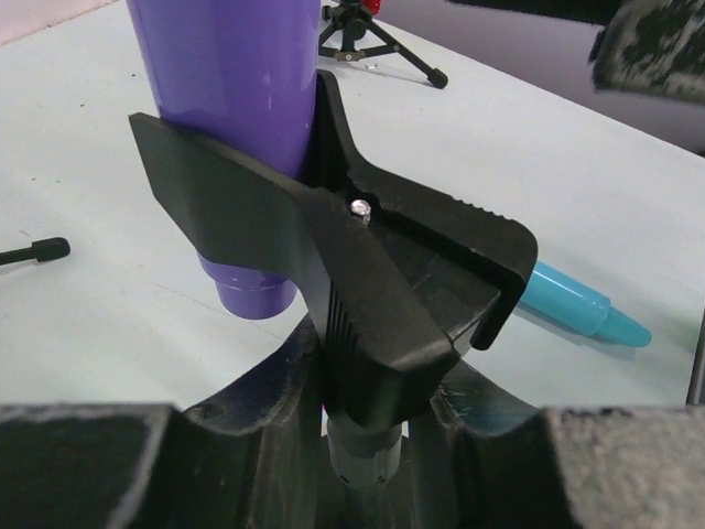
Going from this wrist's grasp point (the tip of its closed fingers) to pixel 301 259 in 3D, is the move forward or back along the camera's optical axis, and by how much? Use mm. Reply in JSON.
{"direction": "back", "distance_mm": 57}

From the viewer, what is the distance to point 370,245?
0.264 ft

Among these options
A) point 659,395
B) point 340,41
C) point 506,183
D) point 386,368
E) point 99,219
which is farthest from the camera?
point 340,41

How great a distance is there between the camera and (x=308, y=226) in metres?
0.083

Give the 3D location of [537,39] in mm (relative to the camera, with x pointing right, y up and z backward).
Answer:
(227, 277, -568)

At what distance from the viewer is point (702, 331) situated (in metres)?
0.354

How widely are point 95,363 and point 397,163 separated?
0.291 metres

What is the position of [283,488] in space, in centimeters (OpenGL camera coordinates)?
(-1.1, -3.5, -7.3)

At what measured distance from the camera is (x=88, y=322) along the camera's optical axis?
32.1cm

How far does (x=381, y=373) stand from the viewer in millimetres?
69

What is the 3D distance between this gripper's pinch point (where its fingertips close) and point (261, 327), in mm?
193

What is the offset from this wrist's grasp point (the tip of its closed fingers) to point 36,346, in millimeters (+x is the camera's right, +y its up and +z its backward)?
(-206, -33, -159)

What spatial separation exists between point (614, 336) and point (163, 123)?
330 mm

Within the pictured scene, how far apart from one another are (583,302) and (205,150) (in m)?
0.305

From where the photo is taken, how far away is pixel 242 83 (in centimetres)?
8.7

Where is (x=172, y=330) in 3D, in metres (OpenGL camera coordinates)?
(-0.120, -0.044, -0.322)

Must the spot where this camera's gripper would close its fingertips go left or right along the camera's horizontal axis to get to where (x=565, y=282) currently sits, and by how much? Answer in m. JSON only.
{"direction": "right", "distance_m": 0.148}

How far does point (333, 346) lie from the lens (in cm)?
8.2

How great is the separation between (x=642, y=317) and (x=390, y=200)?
0.347 meters

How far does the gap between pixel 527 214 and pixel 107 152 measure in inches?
14.66

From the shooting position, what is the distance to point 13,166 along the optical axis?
40.2 cm

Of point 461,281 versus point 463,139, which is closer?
point 461,281

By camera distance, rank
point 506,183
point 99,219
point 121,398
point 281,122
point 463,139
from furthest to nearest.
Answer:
point 463,139 → point 506,183 → point 99,219 → point 121,398 → point 281,122

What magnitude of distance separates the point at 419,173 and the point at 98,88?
0.327 metres

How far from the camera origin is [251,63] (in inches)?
3.34

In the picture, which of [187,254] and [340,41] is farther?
[340,41]

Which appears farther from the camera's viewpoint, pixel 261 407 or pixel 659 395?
pixel 659 395
